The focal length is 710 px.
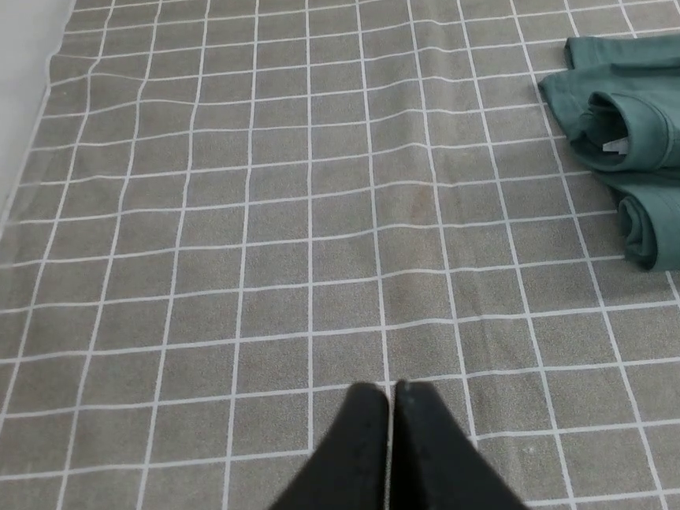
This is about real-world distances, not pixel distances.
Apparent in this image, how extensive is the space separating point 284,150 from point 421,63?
0.137 meters

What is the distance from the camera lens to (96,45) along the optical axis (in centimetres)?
65.3

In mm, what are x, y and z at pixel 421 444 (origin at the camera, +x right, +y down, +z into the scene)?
(11, 25, 92)

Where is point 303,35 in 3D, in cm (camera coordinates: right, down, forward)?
(-3.2, -19.3, 62.7)

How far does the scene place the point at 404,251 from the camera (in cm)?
47.2

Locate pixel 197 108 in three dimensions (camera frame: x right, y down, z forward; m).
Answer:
(-0.116, -0.119, 0.587)

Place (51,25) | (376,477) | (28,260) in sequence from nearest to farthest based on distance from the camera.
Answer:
(376,477) → (28,260) → (51,25)

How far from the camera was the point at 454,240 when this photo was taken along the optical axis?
47.6 cm

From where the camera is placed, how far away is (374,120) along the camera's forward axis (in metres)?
0.552

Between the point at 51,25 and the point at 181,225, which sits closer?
the point at 181,225

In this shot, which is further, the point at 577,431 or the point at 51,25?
the point at 51,25

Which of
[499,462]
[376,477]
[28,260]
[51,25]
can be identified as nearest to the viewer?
[376,477]

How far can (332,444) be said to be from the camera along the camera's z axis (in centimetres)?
9.3

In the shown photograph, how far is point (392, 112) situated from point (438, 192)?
0.088 metres

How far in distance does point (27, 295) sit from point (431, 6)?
40.5cm

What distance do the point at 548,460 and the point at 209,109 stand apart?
377mm

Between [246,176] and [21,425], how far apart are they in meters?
0.223

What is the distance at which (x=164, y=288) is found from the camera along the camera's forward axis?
48.7cm

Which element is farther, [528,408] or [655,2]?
[655,2]

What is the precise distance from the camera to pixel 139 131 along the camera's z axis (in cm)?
58.0

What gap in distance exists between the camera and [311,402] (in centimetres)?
42.1

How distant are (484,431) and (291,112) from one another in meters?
0.301

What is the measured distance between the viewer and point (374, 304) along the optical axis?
45.4cm
